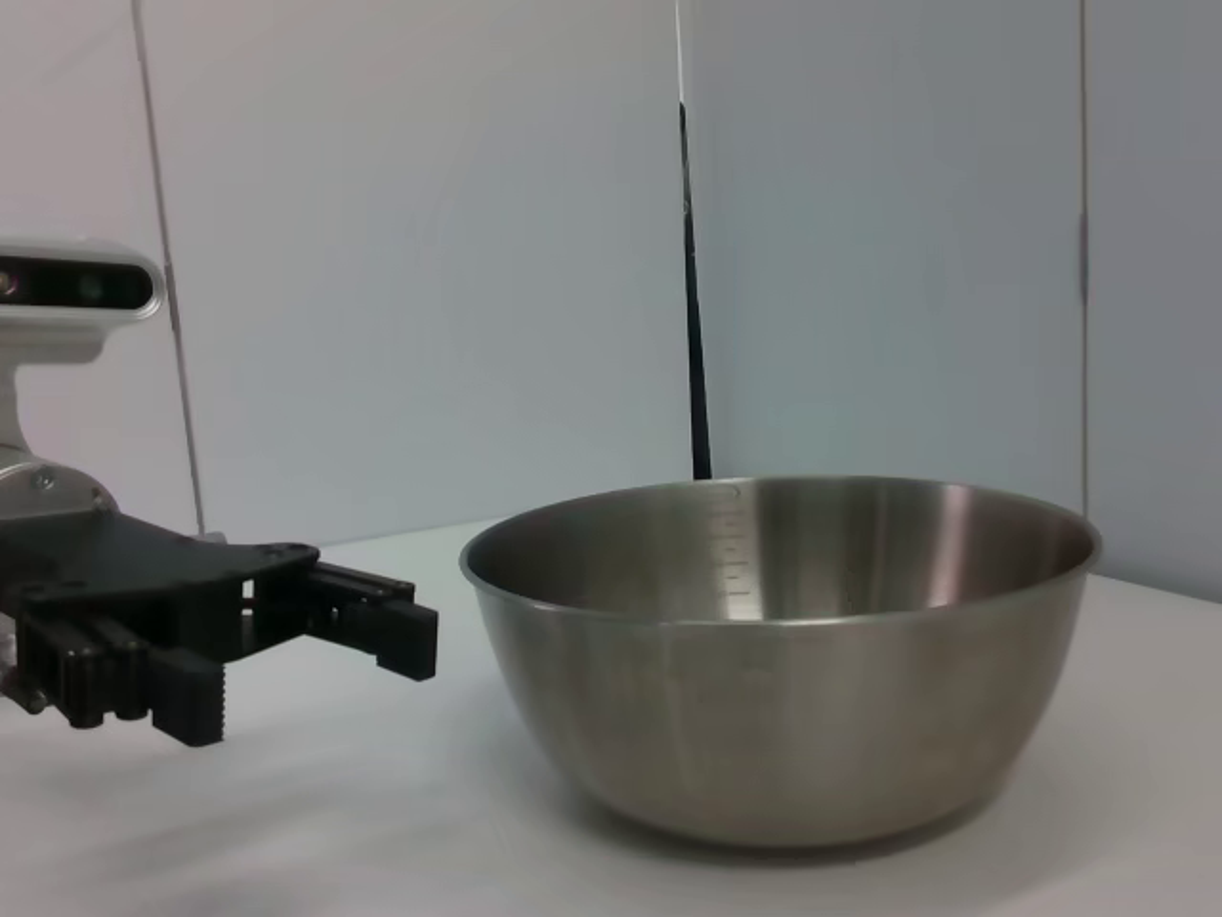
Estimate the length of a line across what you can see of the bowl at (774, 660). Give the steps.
True span ≈ 17.8 cm
Edges: (499, 662), (1062, 662)
Apparent span = 1062 - 499 = 563 px
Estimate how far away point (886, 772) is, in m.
0.34
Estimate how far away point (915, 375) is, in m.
0.79
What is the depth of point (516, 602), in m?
0.35
